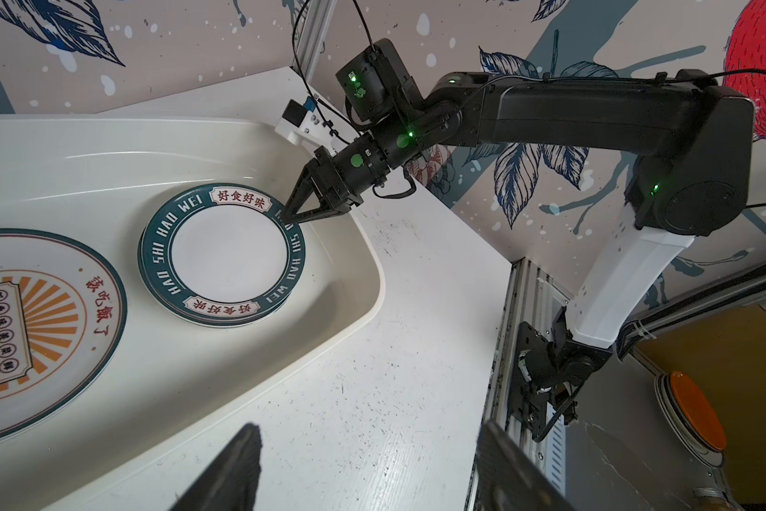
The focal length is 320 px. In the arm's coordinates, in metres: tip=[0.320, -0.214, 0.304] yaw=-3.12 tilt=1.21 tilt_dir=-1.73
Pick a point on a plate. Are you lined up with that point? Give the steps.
Plate: at (23, 296)
Going straight down, the gripper lands at: (233, 509)
Gap right in the picture ≈ -0.222 m
Gap up in the picture ≈ 0.142 m
Picture right, in the arm's axes = (cos(yaw), sin(yaw)) = (cos(-3.12), sin(-3.12)) = (-1.000, -0.022)
Picture up, in the arm's axes = (-sin(yaw), cos(yaw)) = (0.022, -1.000)
Move = gap right × picture right + gap up × picture up = -0.222 × (-1.000, -0.022) + 0.142 × (0.022, -1.000) = (0.225, -0.137) m
Goal = tip + move = (0.320, -0.214) + (0.225, -0.137) = (0.545, -0.351) m
Distance to move = √(0.225² + (-0.137)²) = 0.263 m
Lined up (within 0.02 m)? 0.263 ≥ 0.02, so no
